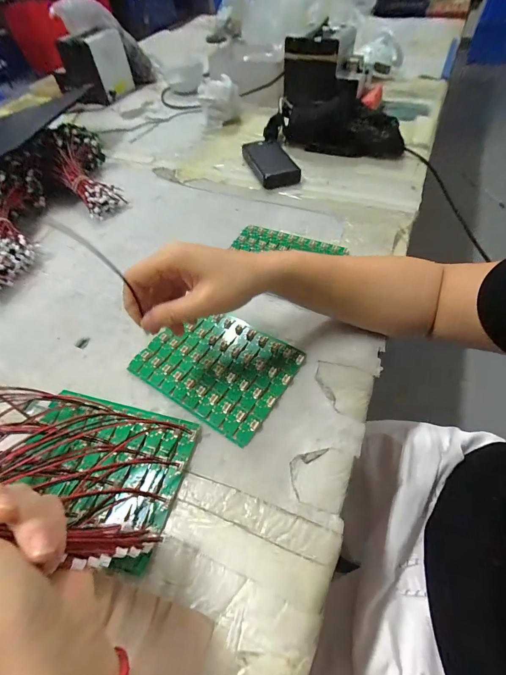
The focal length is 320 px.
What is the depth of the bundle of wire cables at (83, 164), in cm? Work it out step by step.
Opposite edges: (62, 124), (104, 217)
Actual size ≈ 19.0 cm
Size in the image = √((104 - 62)² + (217 - 124)²) = 102 px
Depth = focal length · actual size / size in the image = 320 · 19.0 / 102 = 59.6 cm
